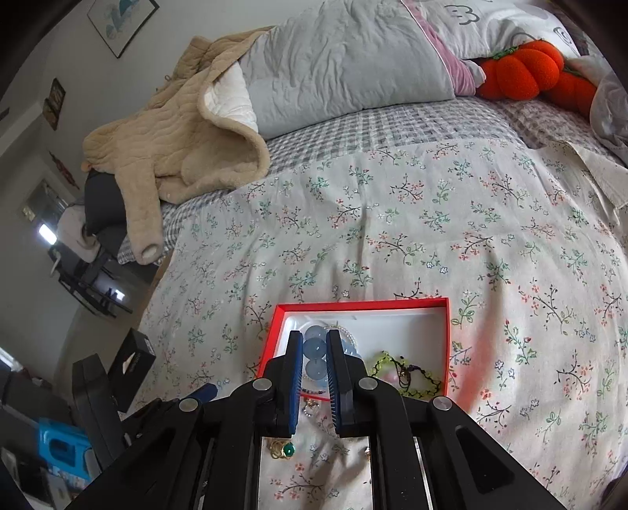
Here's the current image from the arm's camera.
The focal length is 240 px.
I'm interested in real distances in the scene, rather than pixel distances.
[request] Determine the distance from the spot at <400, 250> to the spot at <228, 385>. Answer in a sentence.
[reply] The vector from the spot at <400, 250> to the spot at <228, 385> has a length of 293 millimeters.
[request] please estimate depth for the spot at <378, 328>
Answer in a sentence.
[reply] From the lens, the spot at <378, 328> is about 217 millimeters away.
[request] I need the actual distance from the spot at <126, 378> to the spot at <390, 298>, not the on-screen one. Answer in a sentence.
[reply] As the crow flies, the spot at <126, 378> to the spot at <390, 298> is 523 millimeters.
